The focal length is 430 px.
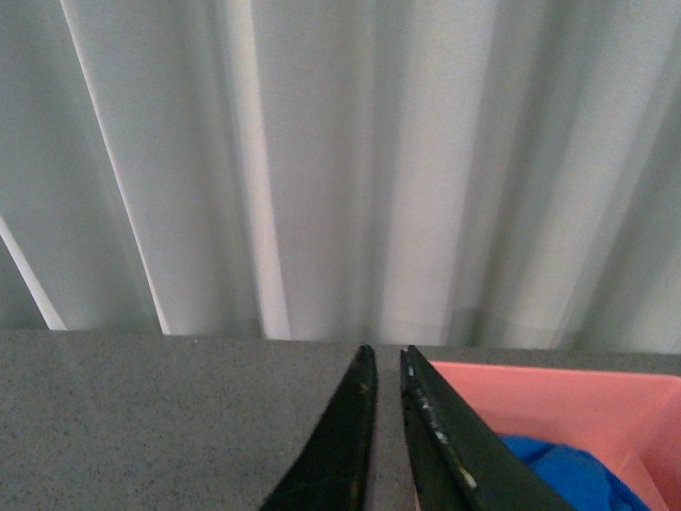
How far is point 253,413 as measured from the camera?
470 millimetres

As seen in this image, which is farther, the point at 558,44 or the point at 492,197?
the point at 492,197

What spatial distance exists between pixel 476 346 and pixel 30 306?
0.650 m

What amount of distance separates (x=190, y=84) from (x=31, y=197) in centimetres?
23.0

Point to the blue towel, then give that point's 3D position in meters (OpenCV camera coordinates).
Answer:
(569, 467), at (0.179, 0.162, 0.328)

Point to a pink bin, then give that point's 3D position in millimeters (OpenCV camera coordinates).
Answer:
[552,409], at (207, 145, 410)

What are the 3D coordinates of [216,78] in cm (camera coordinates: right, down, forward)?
(-13.0, -19.0, 43.9)

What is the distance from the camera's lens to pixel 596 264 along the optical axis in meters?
0.504

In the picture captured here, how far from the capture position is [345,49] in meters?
0.395

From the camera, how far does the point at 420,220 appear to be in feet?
1.524

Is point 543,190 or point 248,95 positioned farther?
point 543,190

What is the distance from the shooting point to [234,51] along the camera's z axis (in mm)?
387

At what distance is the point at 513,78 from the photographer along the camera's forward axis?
39.8cm

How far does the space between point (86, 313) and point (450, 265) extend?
1.617 feet

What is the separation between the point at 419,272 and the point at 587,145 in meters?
0.215

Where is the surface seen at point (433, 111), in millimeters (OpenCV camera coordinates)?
(87, -140, 397)

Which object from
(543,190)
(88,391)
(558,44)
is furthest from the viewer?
(88,391)

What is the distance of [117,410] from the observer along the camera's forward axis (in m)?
0.471

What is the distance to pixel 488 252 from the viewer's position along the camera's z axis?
0.524 metres
